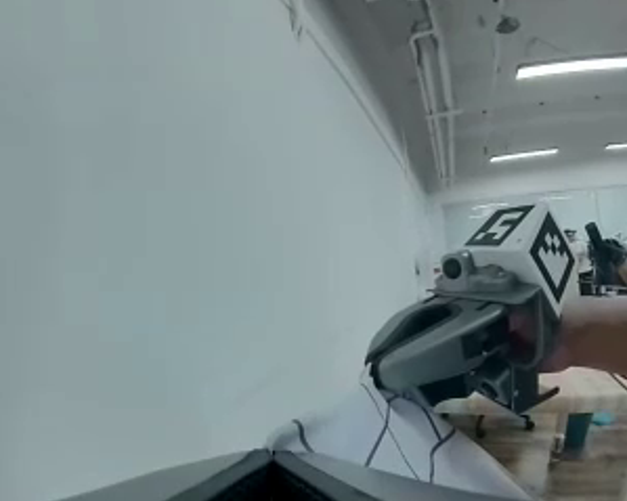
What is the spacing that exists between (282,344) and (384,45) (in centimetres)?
322.9

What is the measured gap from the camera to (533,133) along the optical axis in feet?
16.578

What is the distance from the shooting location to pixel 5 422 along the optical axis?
0.657 ft

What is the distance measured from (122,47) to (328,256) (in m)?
0.820

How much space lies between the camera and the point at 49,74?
309 millimetres

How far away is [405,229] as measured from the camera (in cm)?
284.8

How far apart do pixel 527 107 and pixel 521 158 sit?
4.273 ft

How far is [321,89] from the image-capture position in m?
1.283

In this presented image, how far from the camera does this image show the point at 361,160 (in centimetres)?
168.2

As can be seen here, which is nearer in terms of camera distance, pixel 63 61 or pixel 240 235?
pixel 63 61

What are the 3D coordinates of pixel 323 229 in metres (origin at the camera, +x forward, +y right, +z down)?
(1.065, 0.036, -0.070)

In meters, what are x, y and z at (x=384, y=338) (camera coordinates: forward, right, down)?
(0.255, 0.060, 0.072)

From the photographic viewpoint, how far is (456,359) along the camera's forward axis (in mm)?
198

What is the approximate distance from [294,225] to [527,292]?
2.255 ft

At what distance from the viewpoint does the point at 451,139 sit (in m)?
4.087

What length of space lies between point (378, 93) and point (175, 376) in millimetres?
2794

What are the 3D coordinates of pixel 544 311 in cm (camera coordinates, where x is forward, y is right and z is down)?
(21.4, 17.5, 4.0)

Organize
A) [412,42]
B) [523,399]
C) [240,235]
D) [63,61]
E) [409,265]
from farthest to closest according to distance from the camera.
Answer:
[409,265], [412,42], [240,235], [63,61], [523,399]

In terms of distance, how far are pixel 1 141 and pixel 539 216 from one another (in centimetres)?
53.9

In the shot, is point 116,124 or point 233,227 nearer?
point 116,124

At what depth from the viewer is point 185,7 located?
0.568 m

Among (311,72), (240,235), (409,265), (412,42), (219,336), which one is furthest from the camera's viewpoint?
(409,265)

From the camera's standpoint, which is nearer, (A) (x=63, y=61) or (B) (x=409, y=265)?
(A) (x=63, y=61)
